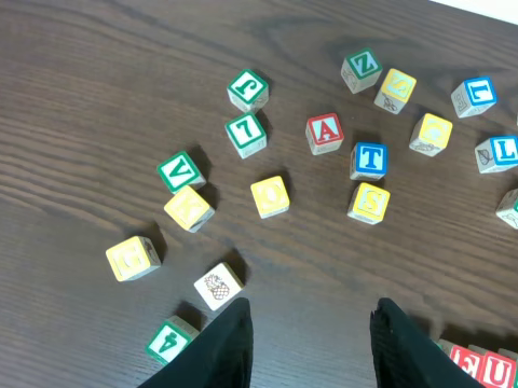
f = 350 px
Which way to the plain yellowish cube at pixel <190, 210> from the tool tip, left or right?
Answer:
left
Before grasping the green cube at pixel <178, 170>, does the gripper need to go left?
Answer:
Yes.
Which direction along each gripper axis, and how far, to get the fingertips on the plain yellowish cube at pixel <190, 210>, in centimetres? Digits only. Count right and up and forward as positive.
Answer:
(-10.6, -7.9, 20.5)
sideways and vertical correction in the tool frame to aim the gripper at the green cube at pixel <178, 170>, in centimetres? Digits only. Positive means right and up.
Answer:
(-11.9, -5.0)
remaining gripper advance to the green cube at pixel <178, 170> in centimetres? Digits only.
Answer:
22.7
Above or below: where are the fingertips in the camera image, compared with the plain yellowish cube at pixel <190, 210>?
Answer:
Below.
